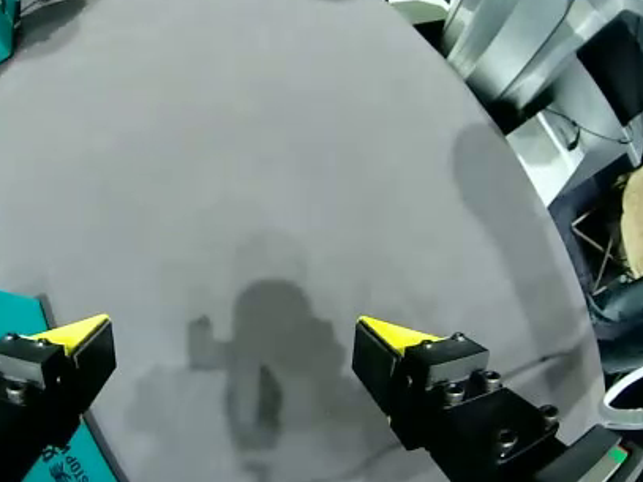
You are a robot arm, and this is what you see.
1. Give me the range from the camera to the spot at pixel (221, 144).
(1) 16.8 cm
(2) 32.9 cm
2
2. Estimate the distance that separates the spot at pixel (515, 51) and the spot at pixel (324, 383).
(1) 77.1 cm
(2) 157.1 cm
1
3. How far from the camera would you say the spot at pixel (106, 212) is?
(1) 14.4 cm
(2) 54.8 cm
(3) 28.1 cm
(4) 106.9 cm
3
4. Is it the spot at pixel (515, 51) or the spot at pixel (207, 165) that's farther from the camera?
(1) the spot at pixel (515, 51)
(2) the spot at pixel (207, 165)
1
5. What depth does the camera see the spot at pixel (403, 289) at?
(1) 68.1 cm
(2) 16.4 cm
(3) 138.7 cm
(4) 33.4 cm
4
